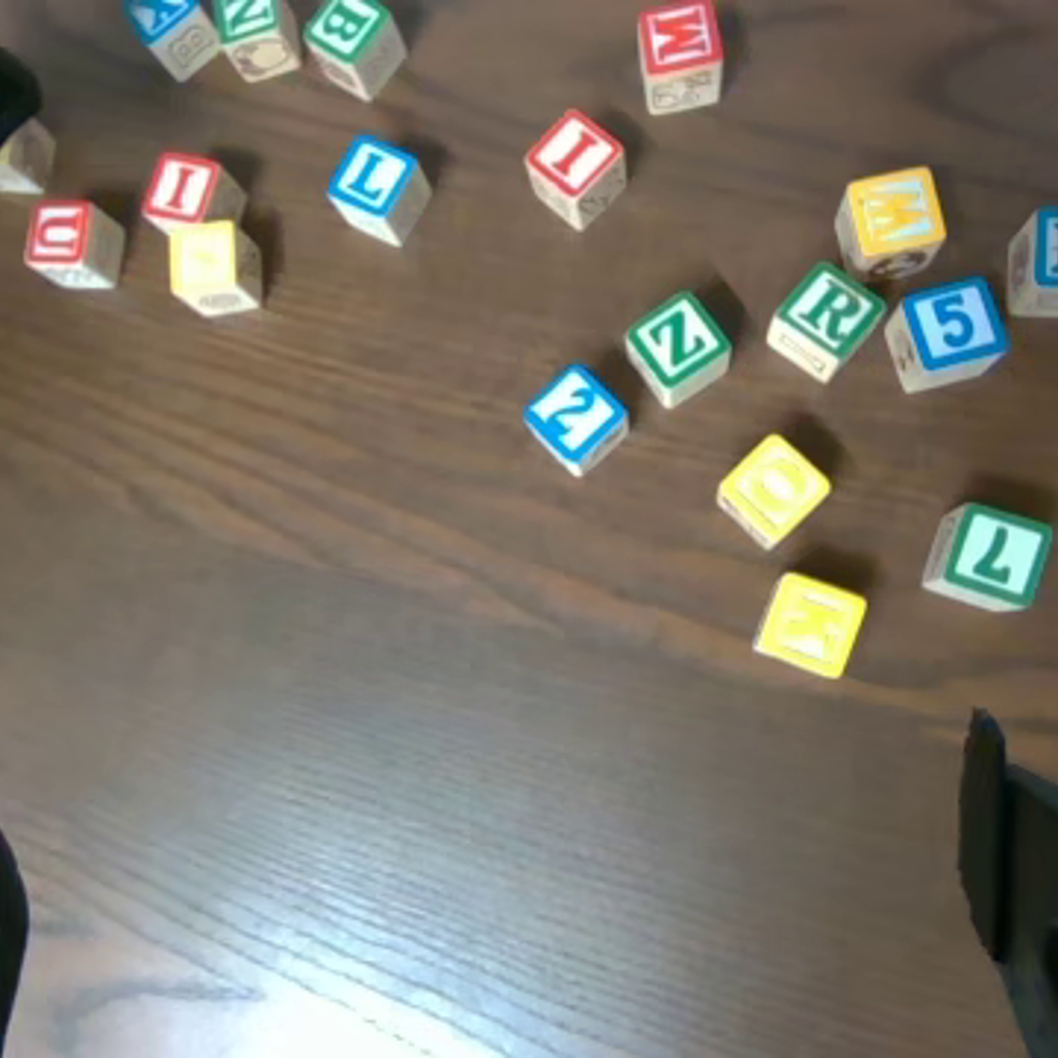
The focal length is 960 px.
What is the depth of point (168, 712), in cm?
42.1
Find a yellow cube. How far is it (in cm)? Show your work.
Location: (812, 618)
Edge pixels: (767, 609), (852, 641)
Apparent size = √((852 − 767)² + (641 − 609)²) = 91 px
Physical size ≈ 3.1 cm
Distance from the camera = focal length × physical size ÷ apparent size = 960 × 3.1 ÷ 91 = 32.7 cm
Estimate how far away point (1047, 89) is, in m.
0.379
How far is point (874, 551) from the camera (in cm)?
36.9
